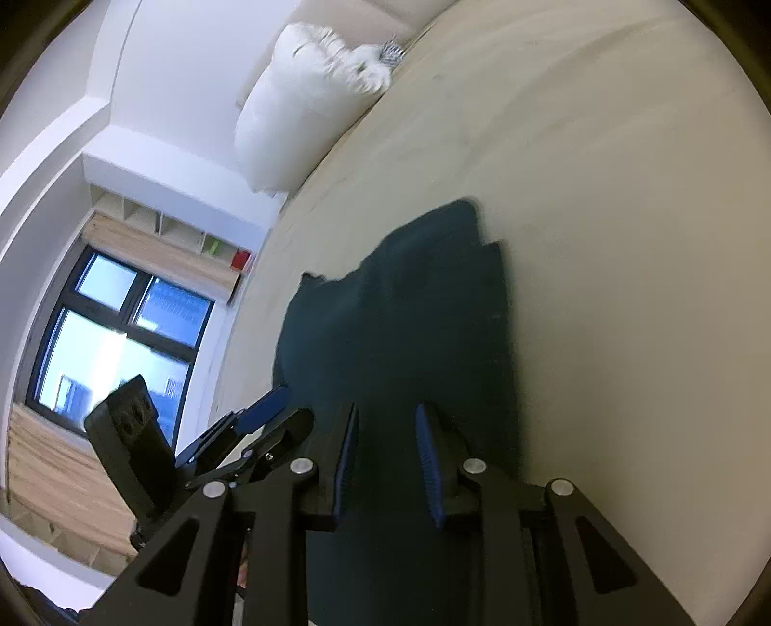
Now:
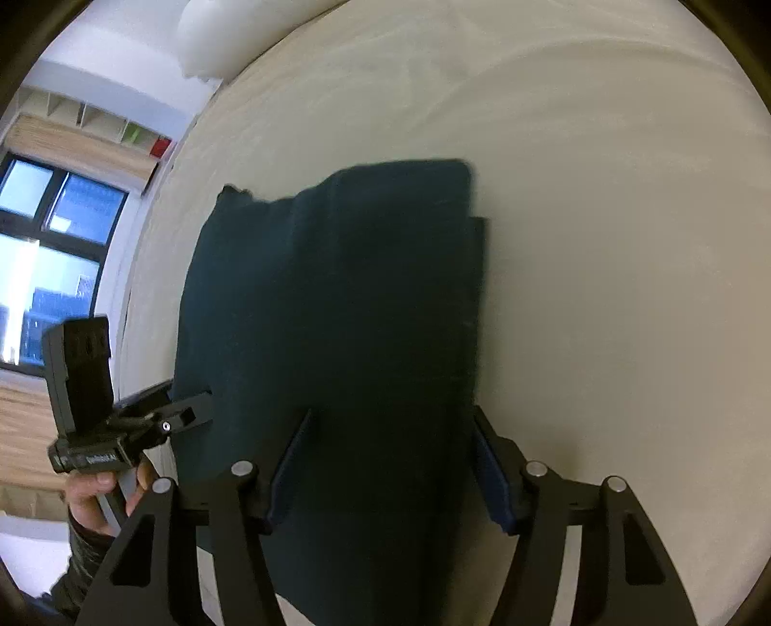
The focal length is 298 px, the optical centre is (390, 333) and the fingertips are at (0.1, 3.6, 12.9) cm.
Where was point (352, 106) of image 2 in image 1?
[397, 189]
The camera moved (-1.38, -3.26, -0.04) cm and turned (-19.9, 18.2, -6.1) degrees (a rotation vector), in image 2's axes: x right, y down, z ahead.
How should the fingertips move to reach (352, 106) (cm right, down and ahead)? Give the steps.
Match in image 1: (397, 189)
Lens distortion: too large to triangulate
Depth by eye ~ 18.5 cm
Right of the camera ~ -3.0 cm
Down from the camera ~ -18.2 cm
From the fingertips = (right, down, depth) - fingertips = (-3.0, -18.2, 18.5) - (0.1, 3.6, 12.9) = (-3.1, -21.8, 5.6) cm
Between the fingers? no
